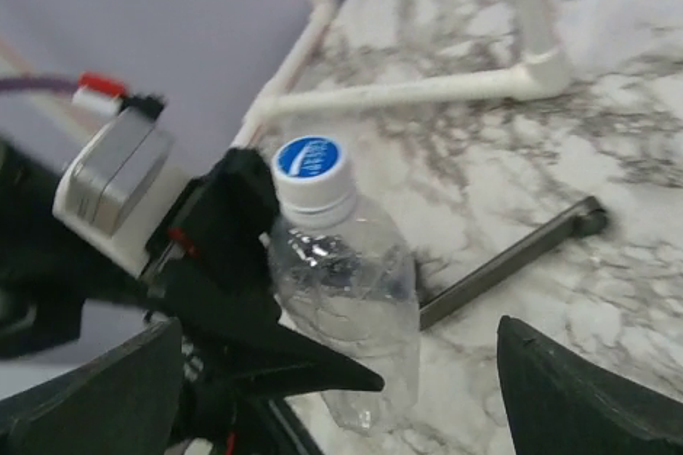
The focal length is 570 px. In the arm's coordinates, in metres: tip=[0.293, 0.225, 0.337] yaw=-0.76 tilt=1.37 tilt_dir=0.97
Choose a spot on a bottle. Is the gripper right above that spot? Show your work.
Bottle: pixel (342, 259)
Spot straight below the gripper: (666, 443)
Gap right in the image ≈ -0.047 m
Gap up in the image ≈ 0.055 m
Image right, in the arm's axes = (cos(yaw), sin(yaw)) = (cos(-0.76), sin(-0.76)) = (0.725, -0.689)
Image up, in the arm's axes = (-sin(yaw), cos(yaw)) = (0.689, 0.725)
Move = gap right · image right + gap up · image up = -0.047 · (0.725, -0.689) + 0.055 · (0.689, 0.725) = (0.004, 0.072) m
Goal = tip + move = (0.293, 0.225) + (0.004, 0.072) = (0.297, 0.297) m
Distance to move = √(0.004² + 0.072²) = 0.072 m
Lined up (within 0.02 m)? 0.072 ≥ 0.02, so no
